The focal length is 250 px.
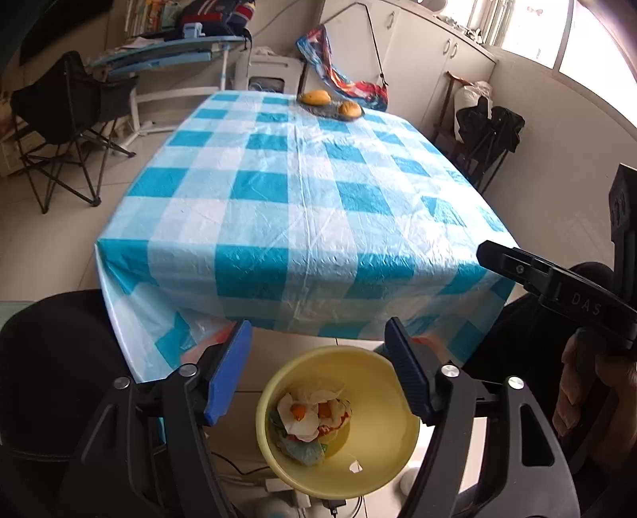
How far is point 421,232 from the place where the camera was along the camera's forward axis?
232mm

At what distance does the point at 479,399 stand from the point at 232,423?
521 millimetres

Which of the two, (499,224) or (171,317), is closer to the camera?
(171,317)

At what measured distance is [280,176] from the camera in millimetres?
247

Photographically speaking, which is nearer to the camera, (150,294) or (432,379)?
(432,379)

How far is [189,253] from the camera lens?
16.1 cm

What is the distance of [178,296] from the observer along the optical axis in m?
0.19

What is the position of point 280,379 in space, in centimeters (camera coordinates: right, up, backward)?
(-4.5, -14.9, -27.7)

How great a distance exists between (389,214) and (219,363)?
214 millimetres

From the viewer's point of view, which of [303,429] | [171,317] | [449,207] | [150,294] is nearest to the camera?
[150,294]

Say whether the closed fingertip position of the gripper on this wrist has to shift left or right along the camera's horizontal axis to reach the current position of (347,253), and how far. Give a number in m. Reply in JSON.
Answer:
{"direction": "right", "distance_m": 0.024}

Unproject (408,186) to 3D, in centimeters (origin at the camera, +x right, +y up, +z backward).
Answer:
(11.9, 9.4, -29.4)

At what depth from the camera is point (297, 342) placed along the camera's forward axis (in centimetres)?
57.1

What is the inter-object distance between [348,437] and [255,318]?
15.68 inches

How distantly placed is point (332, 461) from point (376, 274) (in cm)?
42.4

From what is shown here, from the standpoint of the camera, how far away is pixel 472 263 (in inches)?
8.64

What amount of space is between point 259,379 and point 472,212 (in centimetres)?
52.1

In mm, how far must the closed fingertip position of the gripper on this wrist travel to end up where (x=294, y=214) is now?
109

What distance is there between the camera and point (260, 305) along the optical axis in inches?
8.10

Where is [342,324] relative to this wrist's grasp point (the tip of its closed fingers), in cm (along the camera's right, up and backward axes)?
(2.9, -3.8, -13.5)

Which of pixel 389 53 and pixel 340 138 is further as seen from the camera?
pixel 389 53

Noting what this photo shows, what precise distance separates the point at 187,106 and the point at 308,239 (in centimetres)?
162.3

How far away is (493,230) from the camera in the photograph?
276 mm

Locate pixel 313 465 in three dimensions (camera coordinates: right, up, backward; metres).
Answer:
(-0.006, -0.380, -0.334)

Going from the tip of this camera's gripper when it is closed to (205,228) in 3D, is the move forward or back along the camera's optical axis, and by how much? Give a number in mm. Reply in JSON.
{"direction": "forward", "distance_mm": 46}

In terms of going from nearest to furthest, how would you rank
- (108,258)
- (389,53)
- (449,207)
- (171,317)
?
1. (108,258)
2. (171,317)
3. (449,207)
4. (389,53)

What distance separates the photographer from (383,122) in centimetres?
47.6
